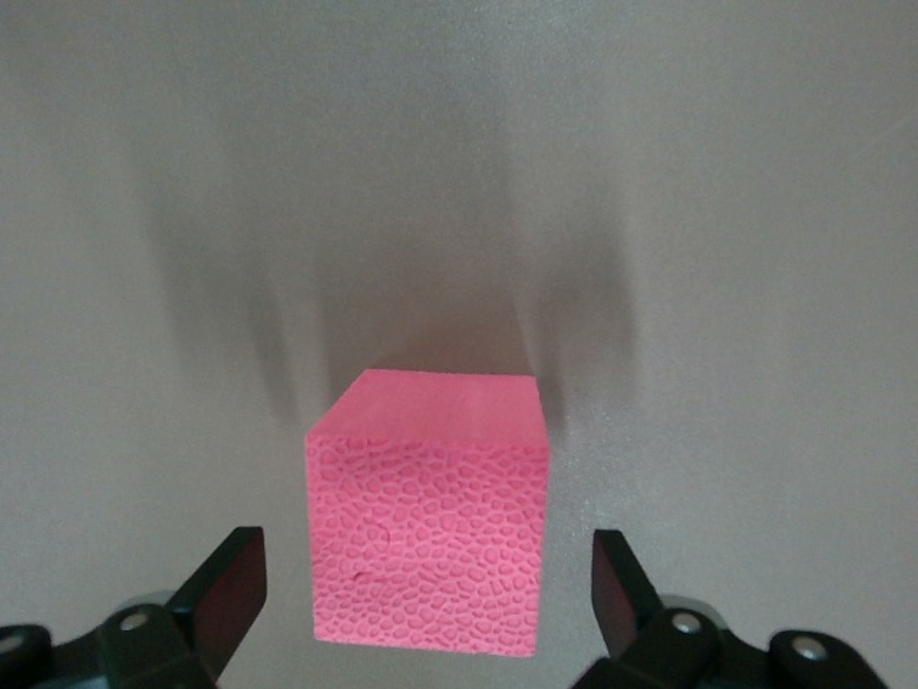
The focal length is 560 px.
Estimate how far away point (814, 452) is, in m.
0.189
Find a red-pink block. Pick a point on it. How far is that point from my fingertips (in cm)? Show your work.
Where the fingertips would meet: pixel (428, 561), depth ≈ 16.4 cm
Red-pink block: pixel (428, 462), depth ≈ 13.5 cm
Forward = object depth - fingertip depth = 13.5 - 16.4 = -2.9 cm
Right of the fingertips ≈ 0.2 cm
Down from the fingertips ≈ -3.5 cm
Distance = √(forward² + right² + down²) = √((-2.9)² + 0.2² + (-3.5)²) = 4.5 cm
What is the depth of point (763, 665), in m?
0.099
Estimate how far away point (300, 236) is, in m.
0.185
